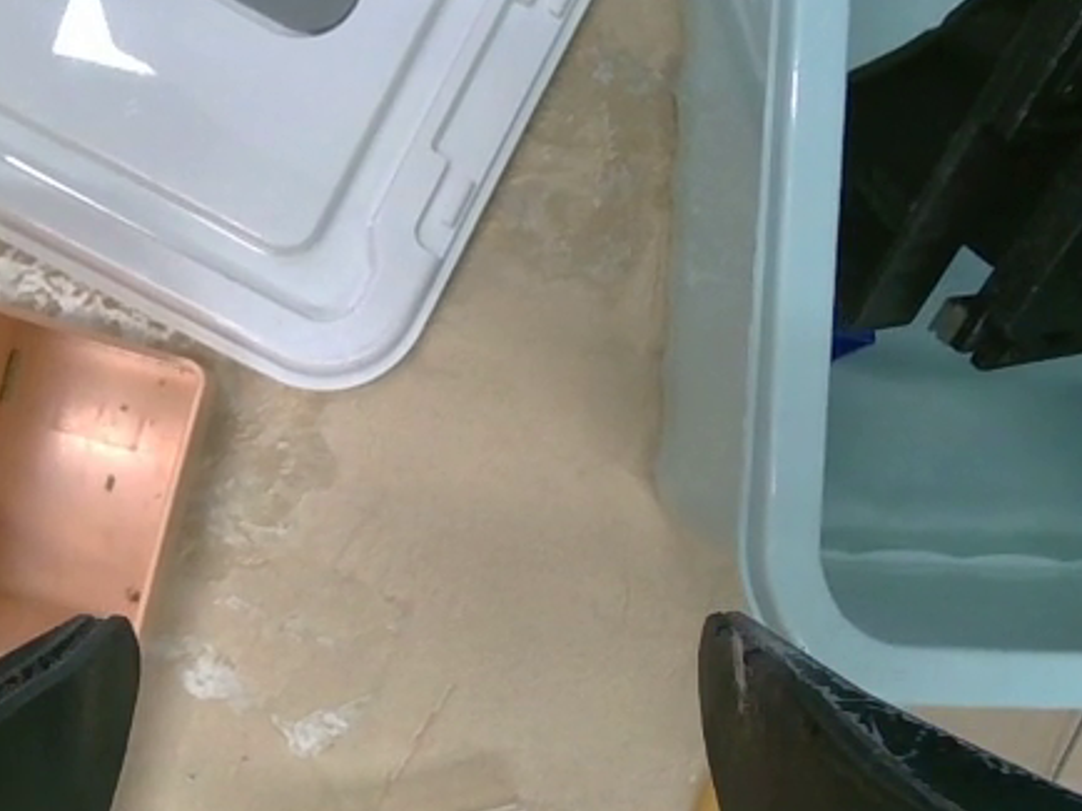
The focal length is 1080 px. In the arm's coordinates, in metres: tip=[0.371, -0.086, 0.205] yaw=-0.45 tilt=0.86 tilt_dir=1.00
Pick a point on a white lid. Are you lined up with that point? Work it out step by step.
White lid: at (185, 58)
Going straight down, the gripper lands at: (355, 551)
Offset right in the picture ≈ -0.052 m
Offset up in the picture ≈ 0.144 m
Picture right, in the arm's axes = (cos(yaw), sin(yaw)) = (cos(-0.45), sin(-0.45)) = (0.900, -0.435)
Picture up, in the arm's axes = (-sin(yaw), cos(yaw)) = (0.435, 0.900)
Move = offset right · picture right + offset up · picture up = -0.052 · (0.900, -0.435) + 0.144 · (0.435, 0.900) = (0.016, 0.152) m
Goal = tip + move = (0.371, -0.086) + (0.016, 0.152) = (0.387, 0.066) m
Length of the move = √(0.016² + 0.152²) = 0.153 m
Lined up (within 0.02 m)? 0.153 ≥ 0.02, so no
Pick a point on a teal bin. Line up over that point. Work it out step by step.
Teal bin: at (1030, 540)
Going straight down, the gripper lands at: (355, 551)
Offset right in the picture ≈ 0.226 m
Offset up in the picture ≈ 0.003 m
Picture right, in the arm's axes = (cos(yaw), sin(yaw)) = (cos(-0.45), sin(-0.45)) = (0.900, -0.435)
Picture up, in the arm's axes = (-sin(yaw), cos(yaw)) = (0.435, 0.900)
Move = offset right · picture right + offset up · picture up = 0.226 · (0.900, -0.435) + 0.003 · (0.435, 0.900) = (0.205, -0.096) m
Goal = tip + move = (0.371, -0.086) + (0.205, -0.096) = (0.576, -0.182) m
Length of the move = √(0.205² + (-0.096)²) = 0.226 m
Lined up already (within 0.02 m)? 0.226 ≥ 0.02, so no
